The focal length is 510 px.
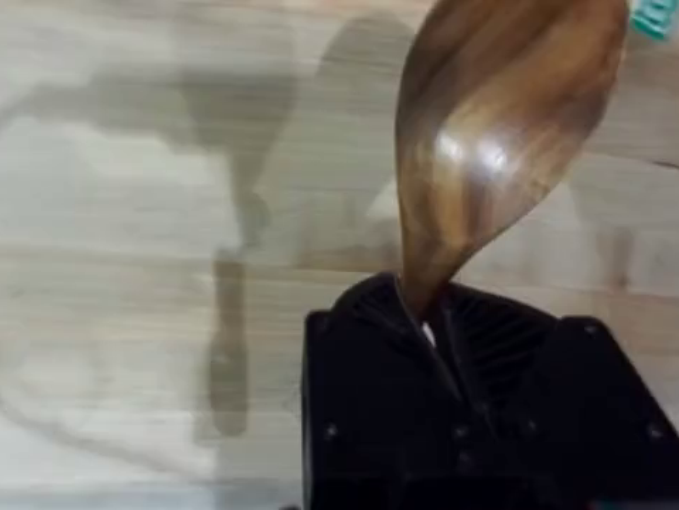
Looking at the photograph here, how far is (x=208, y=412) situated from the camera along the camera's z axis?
1.006 ft

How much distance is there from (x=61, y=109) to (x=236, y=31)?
0.10 meters

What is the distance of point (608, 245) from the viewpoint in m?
0.37

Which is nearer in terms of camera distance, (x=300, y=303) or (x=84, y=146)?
(x=84, y=146)

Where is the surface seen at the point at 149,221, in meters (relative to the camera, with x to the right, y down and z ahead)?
(-0.106, -0.019, 0.280)

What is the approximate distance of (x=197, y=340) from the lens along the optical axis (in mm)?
298

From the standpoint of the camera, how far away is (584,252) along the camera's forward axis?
1.195 feet

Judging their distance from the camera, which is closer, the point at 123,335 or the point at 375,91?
the point at 123,335

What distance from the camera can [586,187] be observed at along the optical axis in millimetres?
357

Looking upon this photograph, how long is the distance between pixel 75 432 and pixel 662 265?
404 mm

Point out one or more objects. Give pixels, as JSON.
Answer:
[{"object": "glossy bowl", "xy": [500, 128]}]

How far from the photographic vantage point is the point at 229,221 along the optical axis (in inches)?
11.53

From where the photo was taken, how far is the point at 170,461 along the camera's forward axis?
11.99 inches

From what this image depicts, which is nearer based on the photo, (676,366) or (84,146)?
(84,146)

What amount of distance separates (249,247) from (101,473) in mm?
161

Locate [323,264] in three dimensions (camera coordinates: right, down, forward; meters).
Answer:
(-0.010, 0.006, 0.313)

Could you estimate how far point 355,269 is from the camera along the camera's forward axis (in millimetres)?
319

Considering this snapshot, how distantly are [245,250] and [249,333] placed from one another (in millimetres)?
51
